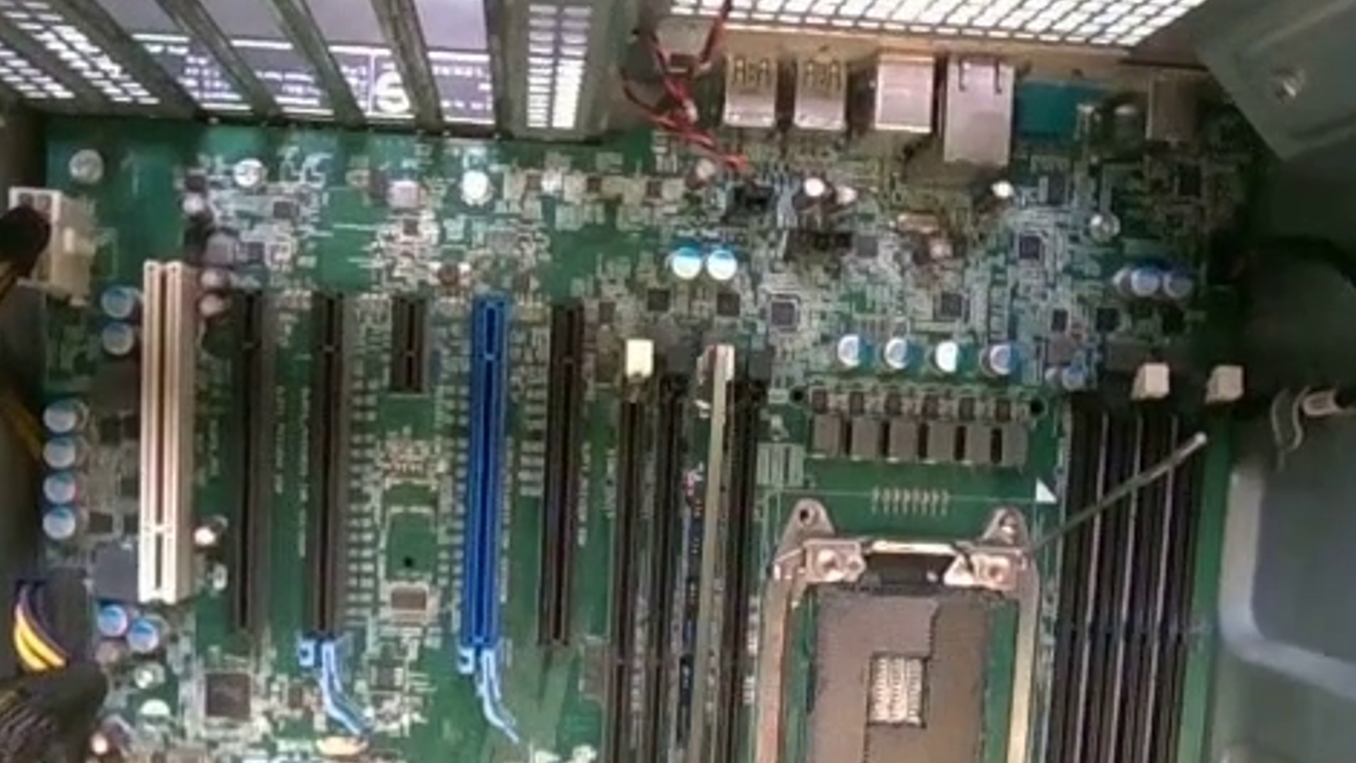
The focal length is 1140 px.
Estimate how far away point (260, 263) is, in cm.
29.5
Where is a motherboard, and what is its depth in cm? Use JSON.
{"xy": [525, 505], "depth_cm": 30.4}
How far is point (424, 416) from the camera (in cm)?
30.1
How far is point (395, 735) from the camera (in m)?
0.31
